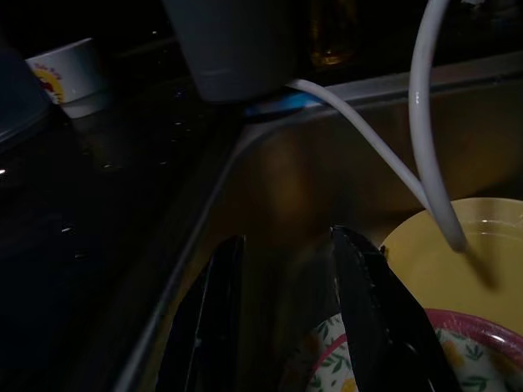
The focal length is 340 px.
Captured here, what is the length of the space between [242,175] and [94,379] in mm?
208

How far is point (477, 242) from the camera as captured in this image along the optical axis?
13.30 inches

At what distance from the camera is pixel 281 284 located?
36.9cm

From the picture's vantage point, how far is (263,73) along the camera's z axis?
1.053ft

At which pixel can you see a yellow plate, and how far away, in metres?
(488, 254), 0.328 metres

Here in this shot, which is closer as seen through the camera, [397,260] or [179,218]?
[179,218]

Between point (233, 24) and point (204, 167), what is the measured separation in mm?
131

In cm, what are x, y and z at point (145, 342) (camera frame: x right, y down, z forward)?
(-5.9, 7.5, 17.3)

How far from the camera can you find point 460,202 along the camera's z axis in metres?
0.360

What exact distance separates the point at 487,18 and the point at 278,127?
226mm

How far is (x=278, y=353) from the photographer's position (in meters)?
0.327

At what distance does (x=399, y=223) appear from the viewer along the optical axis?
1.286 feet

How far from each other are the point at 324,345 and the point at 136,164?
236 mm

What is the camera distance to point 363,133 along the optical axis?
1.055 ft

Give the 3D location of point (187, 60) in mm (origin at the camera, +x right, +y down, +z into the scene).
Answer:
(-76, -140, 342)

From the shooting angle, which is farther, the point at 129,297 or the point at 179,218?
the point at 179,218

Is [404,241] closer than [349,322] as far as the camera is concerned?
No

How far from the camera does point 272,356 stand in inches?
12.53
